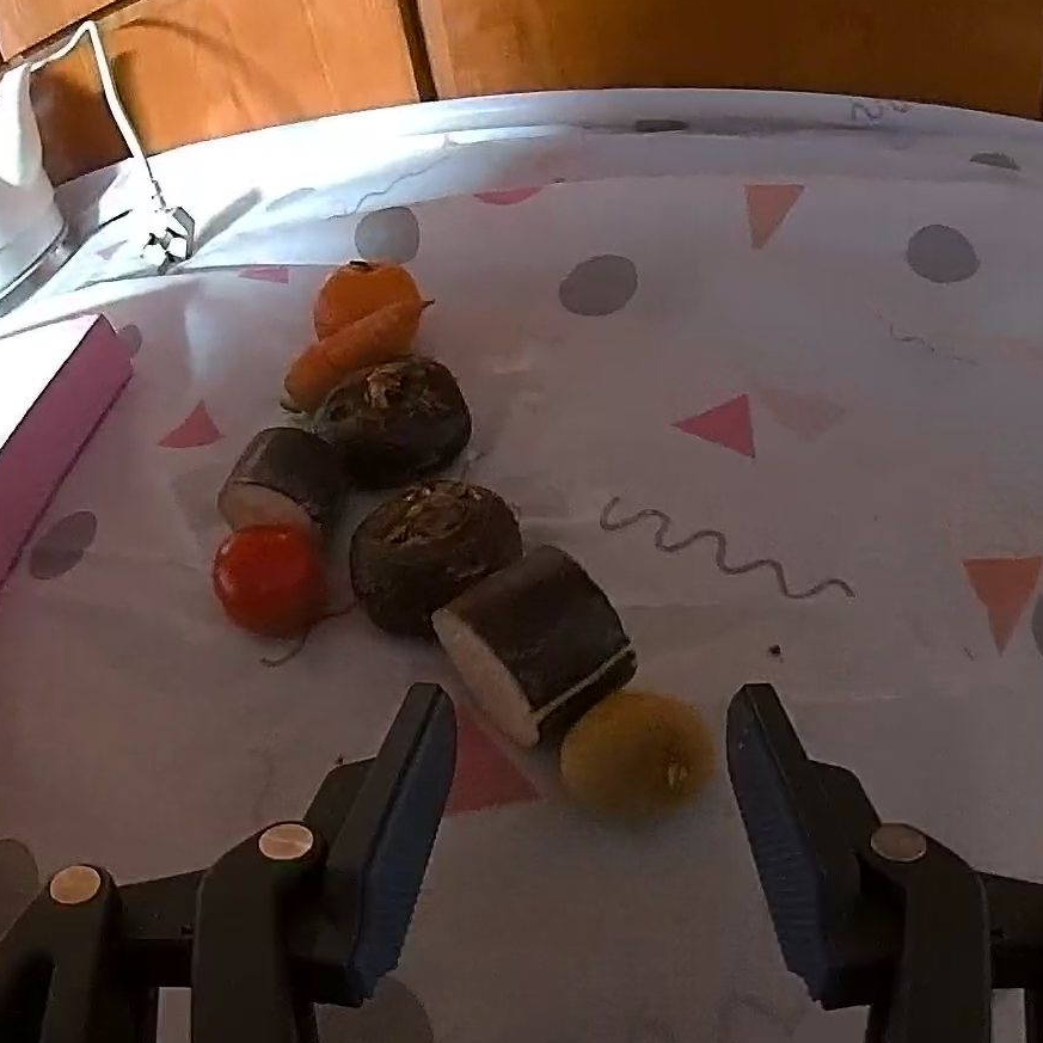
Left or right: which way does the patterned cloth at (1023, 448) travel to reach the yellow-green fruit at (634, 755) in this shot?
left
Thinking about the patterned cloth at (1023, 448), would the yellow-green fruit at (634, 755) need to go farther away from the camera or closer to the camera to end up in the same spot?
farther
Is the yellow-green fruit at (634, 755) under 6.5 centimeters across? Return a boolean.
true
